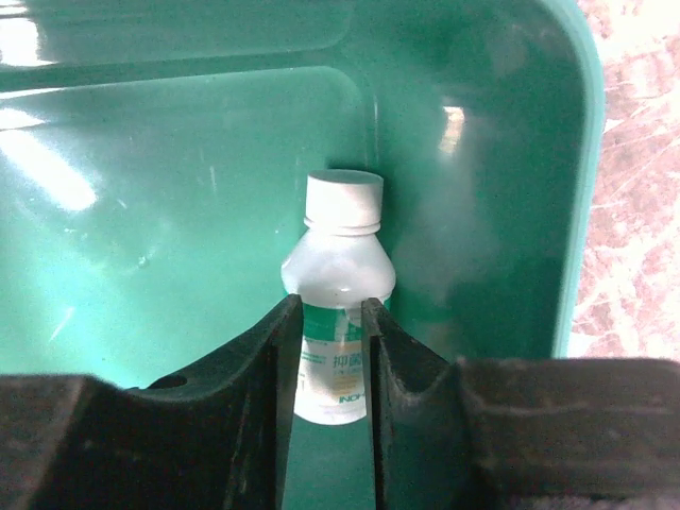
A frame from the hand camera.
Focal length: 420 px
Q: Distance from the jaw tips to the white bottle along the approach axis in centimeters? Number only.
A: 1.0
